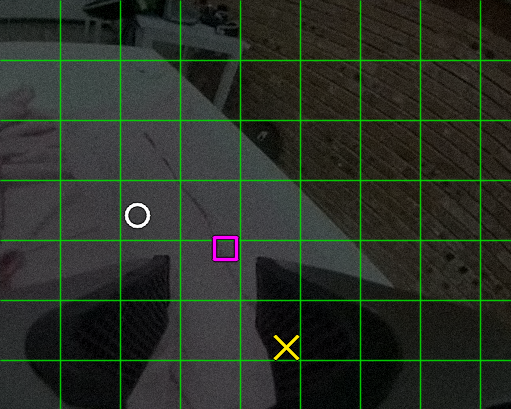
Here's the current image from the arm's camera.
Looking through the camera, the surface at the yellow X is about 93 millimeters away.
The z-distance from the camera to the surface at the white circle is 190 millimeters.
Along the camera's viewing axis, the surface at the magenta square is 205 millimeters out.
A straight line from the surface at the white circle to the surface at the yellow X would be 153 millimeters long.
